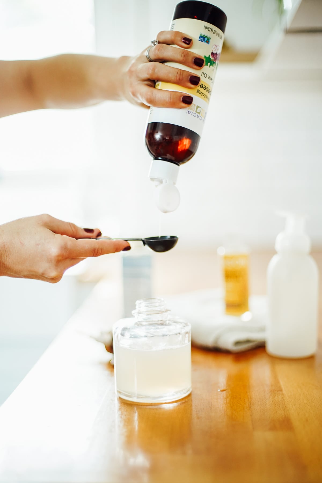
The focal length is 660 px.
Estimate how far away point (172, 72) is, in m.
0.694
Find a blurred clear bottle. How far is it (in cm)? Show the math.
Position in the image: (234, 275)
Endpoints: (233, 234), (237, 315)
Apparent span = √((237 − 233)² + (315 − 234)²) = 81 px
True span ≈ 11.4 cm
Distance = focal length × true span / apparent span = 660 × 11.4 / 81 = 92.9 cm
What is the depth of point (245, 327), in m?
0.854
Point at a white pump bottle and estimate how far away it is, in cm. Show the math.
Position in the image: (292, 293)
Endpoints: (291, 357), (294, 214)
Apparent span = √((294 − 291)² + (357 − 214)²) = 143 px
True span ≈ 17.4 cm
Distance = focal length × true span / apparent span = 660 × 17.4 / 143 = 80.3 cm
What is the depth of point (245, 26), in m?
1.178
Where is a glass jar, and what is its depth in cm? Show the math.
Position in the image: (151, 354)
Endpoints: (149, 298), (154, 402)
Apparent span = √((154 − 149)² + (402 − 298)²) = 104 px
True span ≈ 10.9 cm
Distance = focal length × true span / apparent span = 660 × 10.9 / 104 = 69.2 cm
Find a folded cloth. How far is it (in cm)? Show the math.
Position in the image: (220, 322)
Endpoints: (166, 304), (264, 333)
Apparent span = √((264 − 166)² + (333 − 304)²) = 102 px
True span ≈ 13.4 cm
Distance = focal length × true span / apparent span = 660 × 13.4 / 102 = 86.7 cm
